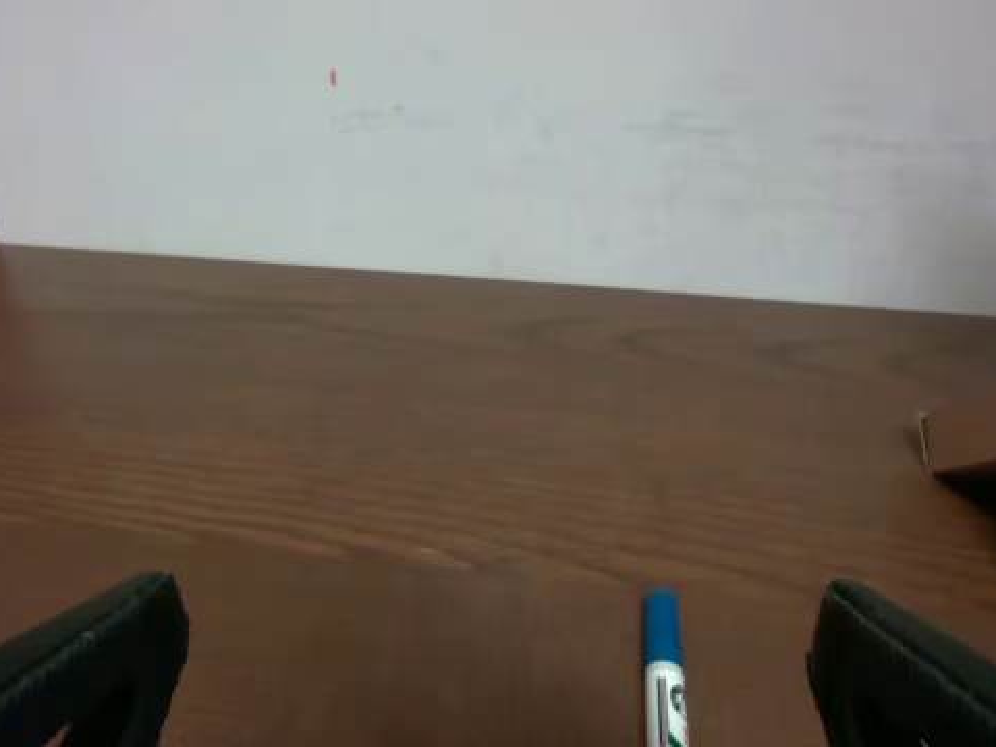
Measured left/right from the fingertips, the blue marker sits 67 millimetres right.
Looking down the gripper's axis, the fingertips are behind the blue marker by 111 millimetres.
